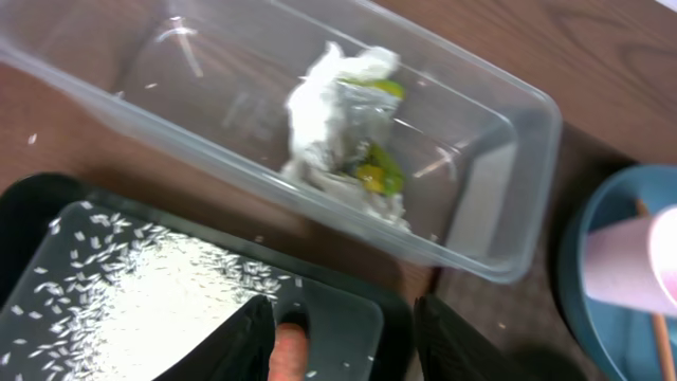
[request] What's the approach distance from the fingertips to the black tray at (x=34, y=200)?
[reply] For the fingertips to be even with the black tray at (x=34, y=200), the arm must advance 12.3 cm.
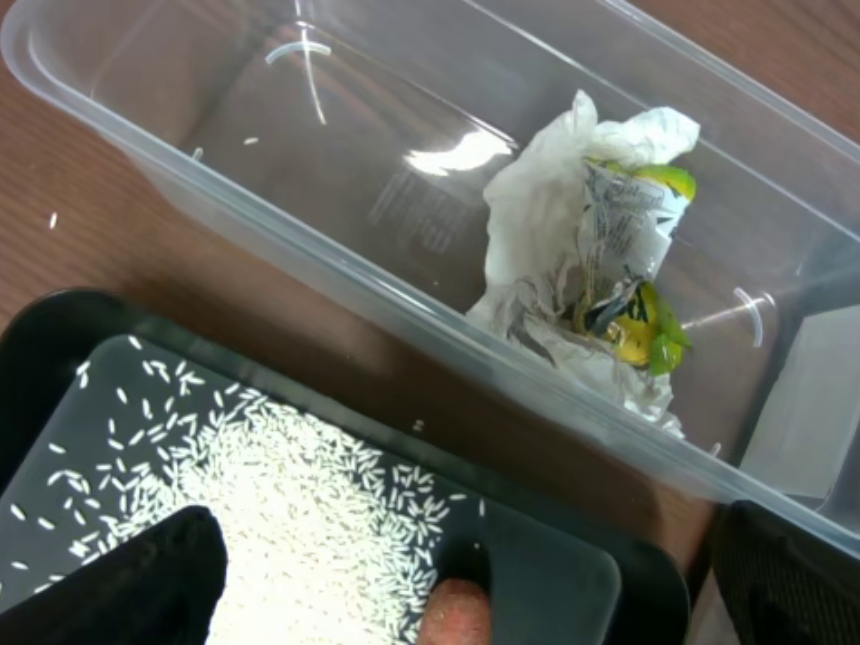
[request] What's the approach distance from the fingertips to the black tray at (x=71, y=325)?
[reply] For the fingertips to be even with the black tray at (x=71, y=325), the arm must advance 13.0 cm.
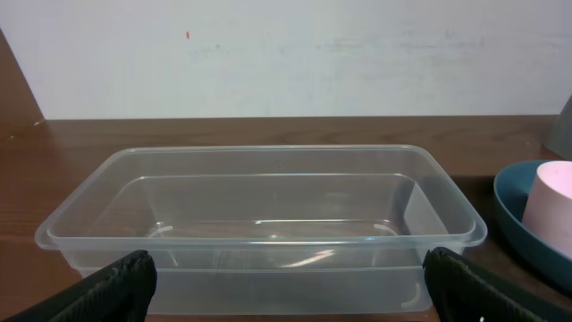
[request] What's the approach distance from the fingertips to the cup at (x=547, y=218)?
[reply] For the fingertips to be even with the cup at (x=547, y=218), the arm must advance 13.8 cm.
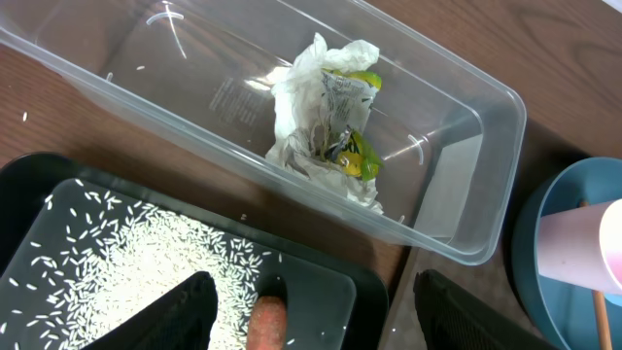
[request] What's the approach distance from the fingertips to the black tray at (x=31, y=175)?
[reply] For the fingertips to be even with the black tray at (x=31, y=175), the arm must advance 11.6 cm.
